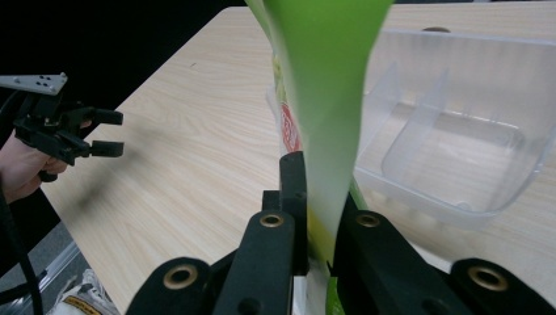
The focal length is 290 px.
How far off is the point at (x=395, y=185) from whoever took this picture?
about 24.0 cm

Find a scale and give the pixel.
no scale in this image

Camera distance of the point at (x=164, y=100)?
about 58.1 cm

